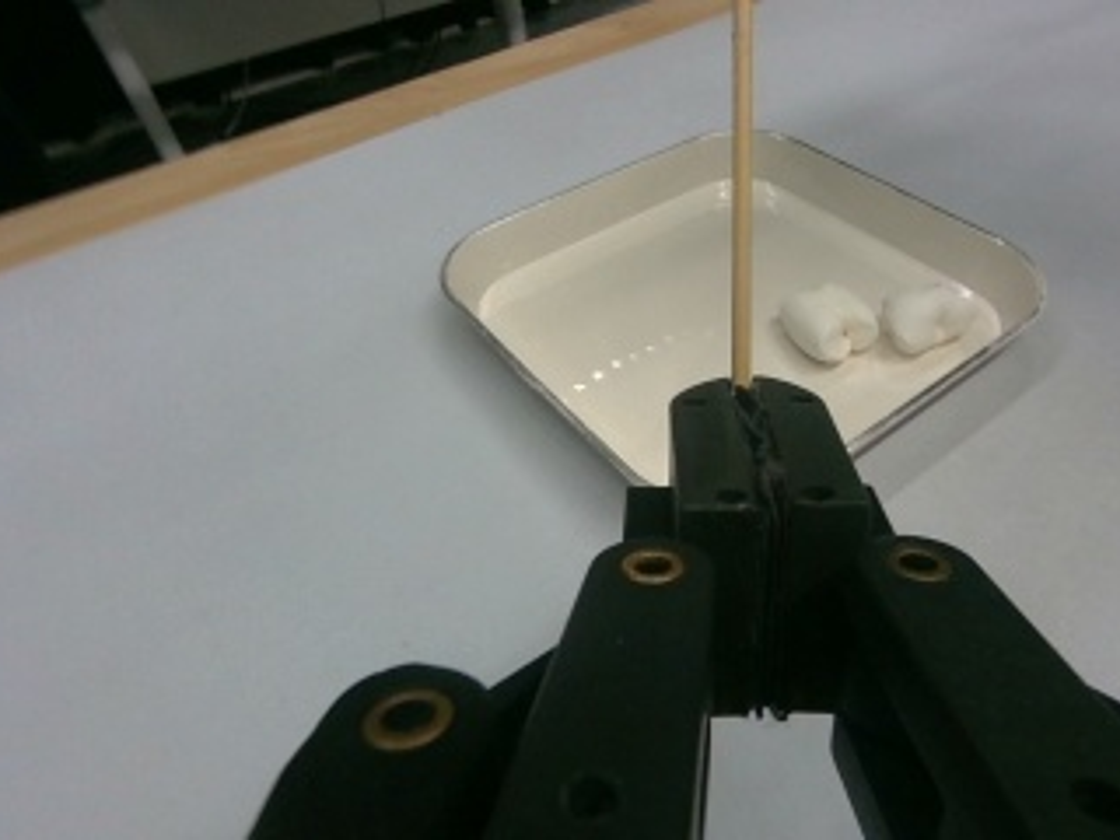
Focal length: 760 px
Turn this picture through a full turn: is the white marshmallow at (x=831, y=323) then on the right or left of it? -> right
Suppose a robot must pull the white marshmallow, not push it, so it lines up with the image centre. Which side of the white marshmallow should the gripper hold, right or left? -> left
